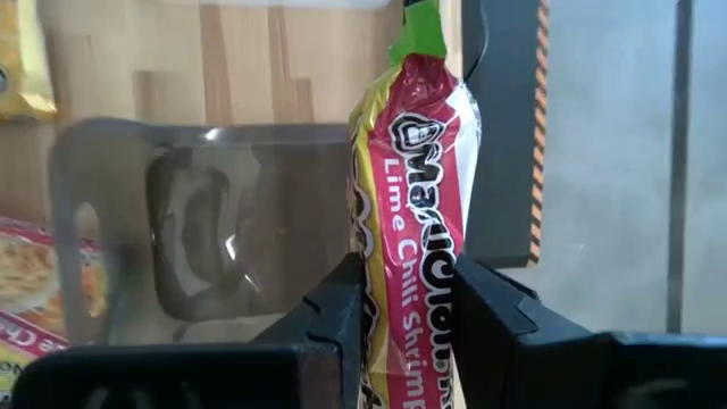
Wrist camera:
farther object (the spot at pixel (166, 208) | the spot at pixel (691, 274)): the spot at pixel (691, 274)
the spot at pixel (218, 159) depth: 25 cm
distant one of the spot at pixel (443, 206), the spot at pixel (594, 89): the spot at pixel (594, 89)
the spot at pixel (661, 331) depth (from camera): 141 cm
